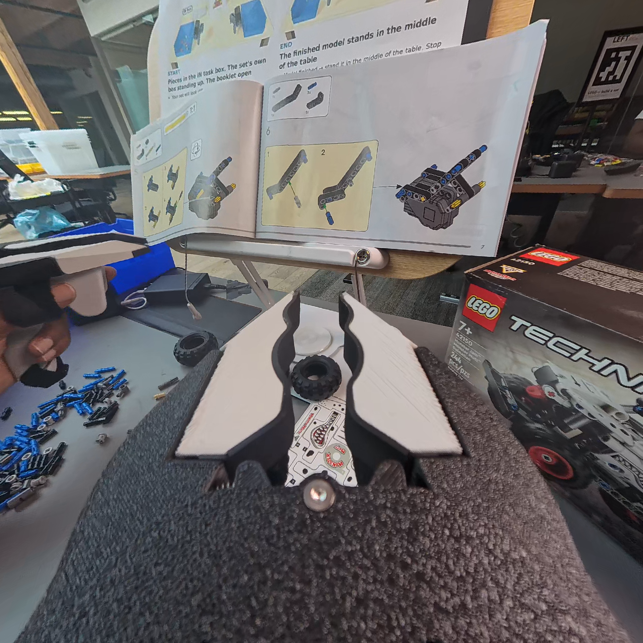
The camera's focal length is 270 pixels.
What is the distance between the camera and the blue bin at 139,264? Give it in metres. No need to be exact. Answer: 0.58 metres
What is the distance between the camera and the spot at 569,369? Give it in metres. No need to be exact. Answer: 0.17 metres
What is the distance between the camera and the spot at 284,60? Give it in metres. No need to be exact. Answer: 0.22 metres
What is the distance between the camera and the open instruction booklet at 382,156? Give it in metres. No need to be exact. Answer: 0.19 metres
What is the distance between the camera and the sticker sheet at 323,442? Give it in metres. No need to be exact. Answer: 0.26 metres
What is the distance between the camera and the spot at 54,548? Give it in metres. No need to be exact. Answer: 0.21 metres
